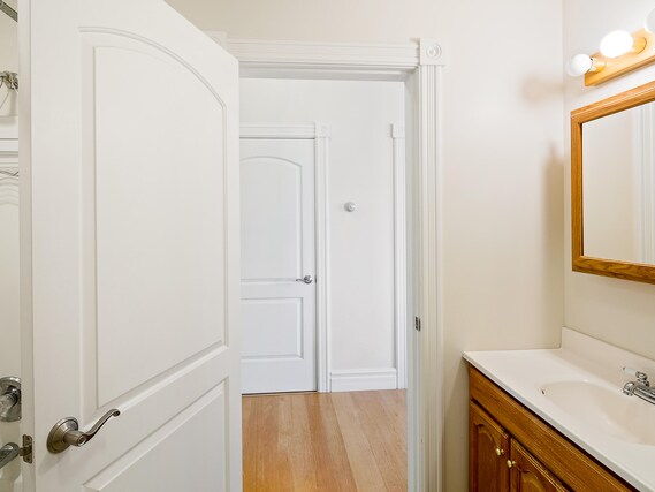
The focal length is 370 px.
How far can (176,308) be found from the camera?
1.05 m

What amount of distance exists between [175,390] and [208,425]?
0.82 ft

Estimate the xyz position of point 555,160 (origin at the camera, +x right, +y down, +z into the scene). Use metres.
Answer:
(0.96, -0.36, 1.61)

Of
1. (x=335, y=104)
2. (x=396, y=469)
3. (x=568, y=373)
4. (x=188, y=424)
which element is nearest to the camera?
(x=188, y=424)

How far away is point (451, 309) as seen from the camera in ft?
5.16

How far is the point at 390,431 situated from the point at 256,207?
1859 mm

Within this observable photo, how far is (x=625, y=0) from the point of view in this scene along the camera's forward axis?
1.30 meters

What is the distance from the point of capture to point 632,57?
1257 mm

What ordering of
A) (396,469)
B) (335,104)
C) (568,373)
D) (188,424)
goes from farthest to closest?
(335,104) > (396,469) > (568,373) > (188,424)

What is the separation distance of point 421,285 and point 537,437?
637 mm

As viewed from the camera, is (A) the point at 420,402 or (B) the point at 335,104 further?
(B) the point at 335,104

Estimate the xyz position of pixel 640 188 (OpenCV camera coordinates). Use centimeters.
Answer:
(100, -18, 122)

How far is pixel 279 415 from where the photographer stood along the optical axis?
103 inches

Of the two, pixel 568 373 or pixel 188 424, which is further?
pixel 568 373

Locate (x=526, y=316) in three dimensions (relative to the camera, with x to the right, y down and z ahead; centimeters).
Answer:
(85, 30, 162)

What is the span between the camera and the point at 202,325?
116 centimetres

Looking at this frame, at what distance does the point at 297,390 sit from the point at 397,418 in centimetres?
82

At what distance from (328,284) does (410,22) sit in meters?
1.89

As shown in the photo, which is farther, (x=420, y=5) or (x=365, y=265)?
(x=365, y=265)

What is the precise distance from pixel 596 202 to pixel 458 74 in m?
0.73

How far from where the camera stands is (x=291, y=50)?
1.48m

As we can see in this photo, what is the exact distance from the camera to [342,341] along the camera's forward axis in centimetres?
301

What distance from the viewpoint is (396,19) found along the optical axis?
1.53 m
